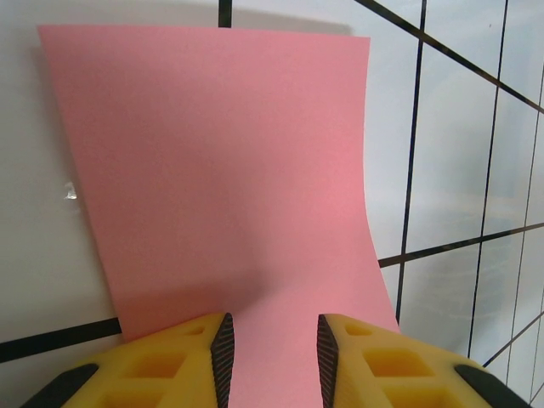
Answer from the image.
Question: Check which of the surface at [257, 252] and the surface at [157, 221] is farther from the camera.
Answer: surface at [257, 252]

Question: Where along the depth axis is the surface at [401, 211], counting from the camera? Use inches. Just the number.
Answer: 6.0

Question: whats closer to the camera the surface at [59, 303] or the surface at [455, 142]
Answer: surface at [59, 303]

